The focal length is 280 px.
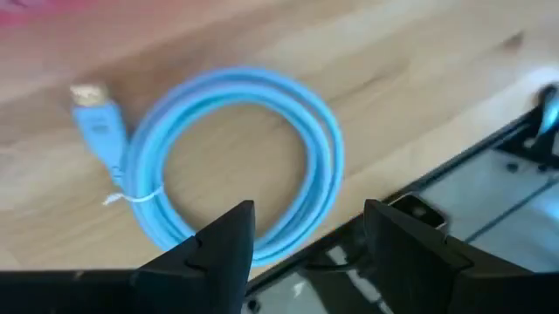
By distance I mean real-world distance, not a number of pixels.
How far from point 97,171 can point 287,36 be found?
13.6 centimetres

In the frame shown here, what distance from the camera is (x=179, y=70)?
0.155 m

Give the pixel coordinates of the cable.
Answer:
(325, 149)

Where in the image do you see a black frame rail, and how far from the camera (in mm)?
(476, 149), 281 mm

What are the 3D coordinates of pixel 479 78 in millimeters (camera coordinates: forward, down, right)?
(244, -72, 172)

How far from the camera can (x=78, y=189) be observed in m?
0.158

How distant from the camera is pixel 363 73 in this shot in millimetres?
200

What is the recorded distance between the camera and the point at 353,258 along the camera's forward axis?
0.254m

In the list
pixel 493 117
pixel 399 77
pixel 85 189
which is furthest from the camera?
pixel 493 117

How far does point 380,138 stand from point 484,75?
0.115 metres

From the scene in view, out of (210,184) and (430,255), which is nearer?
(430,255)

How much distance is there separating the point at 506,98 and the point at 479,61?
0.203ft

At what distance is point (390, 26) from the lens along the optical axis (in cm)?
19.4

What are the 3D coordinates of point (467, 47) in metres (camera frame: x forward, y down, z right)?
(0.226, -0.091, 0.150)

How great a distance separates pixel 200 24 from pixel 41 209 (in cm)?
13.5

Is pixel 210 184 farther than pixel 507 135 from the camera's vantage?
No

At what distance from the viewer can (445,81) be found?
23.1cm

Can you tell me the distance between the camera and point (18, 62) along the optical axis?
12.9 cm

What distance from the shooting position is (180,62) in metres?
0.154
